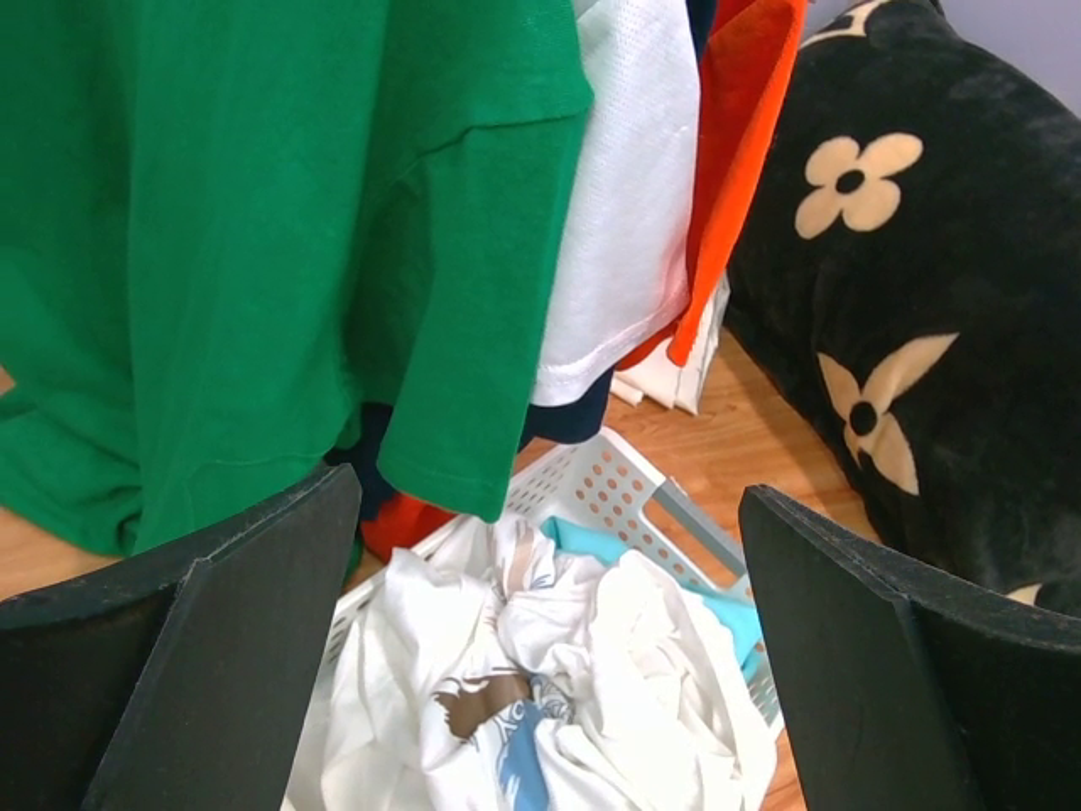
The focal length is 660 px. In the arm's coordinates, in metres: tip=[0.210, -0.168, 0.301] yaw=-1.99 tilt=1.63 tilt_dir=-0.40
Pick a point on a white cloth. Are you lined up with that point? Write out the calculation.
White cloth: at (620, 271)
Spot straight below the gripper: (391, 767)
Offset right in the image ≈ 0.027 m
Offset up in the image ≈ 0.107 m
Image right, in the arm's axes = (cos(yaw), sin(yaw)) = (cos(-1.99), sin(-1.99)) = (-0.407, -0.913)
Image up, in the arm's axes = (-sin(yaw), cos(yaw)) = (0.913, -0.407)
Move = offset right × image right + offset up × image up = 0.027 × (-0.407, -0.913) + 0.107 × (0.913, -0.407) = (0.087, -0.068) m
Goal = tip + move = (0.210, -0.168) + (0.087, -0.068) = (0.297, -0.236) m
Distance to move = √(0.087² + (-0.068)²) = 0.110 m
Lined up (within 0.02 m)? 0.110 ≥ 0.02, so no
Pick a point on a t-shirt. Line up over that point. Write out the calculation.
T-shirt: at (282, 212)
Spot straight below the gripper: (391, 767)
Offset right in the image ≈ -0.088 m
Offset up in the image ≈ 0.107 m
Image right, in the arm's axes = (cos(yaw), sin(yaw)) = (cos(-1.99), sin(-1.99)) = (-0.407, -0.913)
Image up, in the arm's axes = (-sin(yaw), cos(yaw)) = (0.913, -0.407)
Move = offset right × image right + offset up × image up = -0.088 × (-0.407, -0.913) + 0.107 × (0.913, -0.407) = (0.134, 0.037) m
Goal = tip + move = (0.210, -0.168) + (0.134, 0.037) = (0.344, -0.131) m
Distance to move = √(0.134² + 0.037²) = 0.139 m
Lined up before moving (within 0.02 m)? 0.139 ≥ 0.02, so no
